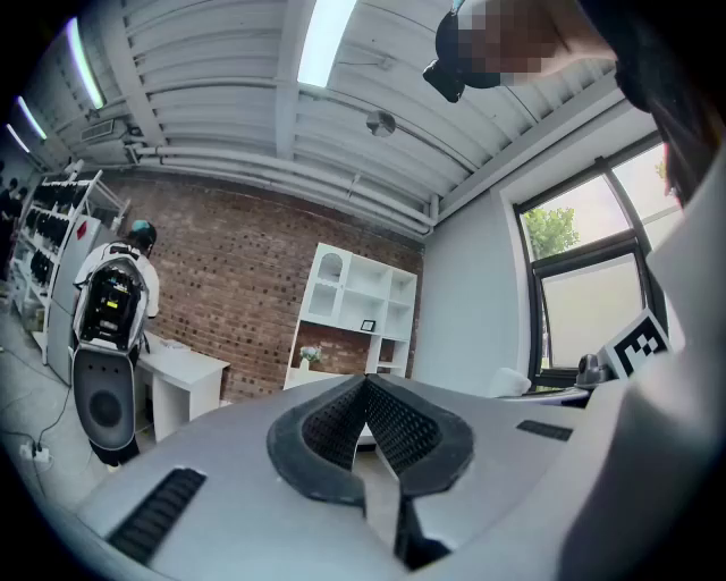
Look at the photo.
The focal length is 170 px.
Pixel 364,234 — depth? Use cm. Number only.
191
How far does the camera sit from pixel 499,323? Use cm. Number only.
110
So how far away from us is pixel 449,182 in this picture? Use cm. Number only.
159
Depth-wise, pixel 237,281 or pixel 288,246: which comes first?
pixel 237,281
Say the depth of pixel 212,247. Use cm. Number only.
130
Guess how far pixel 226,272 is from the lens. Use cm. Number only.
132
